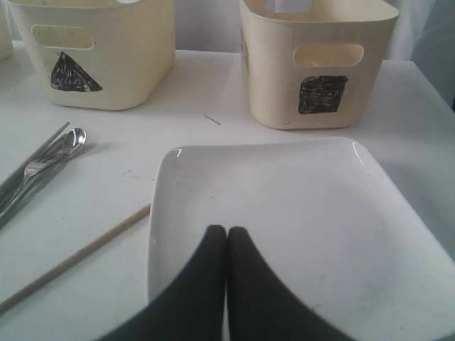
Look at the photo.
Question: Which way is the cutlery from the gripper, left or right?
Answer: left

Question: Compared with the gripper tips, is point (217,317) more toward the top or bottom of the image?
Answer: bottom

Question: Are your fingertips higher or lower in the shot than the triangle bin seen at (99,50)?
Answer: lower

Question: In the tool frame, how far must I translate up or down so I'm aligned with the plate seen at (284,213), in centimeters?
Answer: down by 10.2 cm

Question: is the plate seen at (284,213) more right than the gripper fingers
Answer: yep

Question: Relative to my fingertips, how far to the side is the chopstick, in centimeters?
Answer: left by 12.7 cm

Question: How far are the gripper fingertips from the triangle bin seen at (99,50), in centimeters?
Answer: approx. 41.0 cm

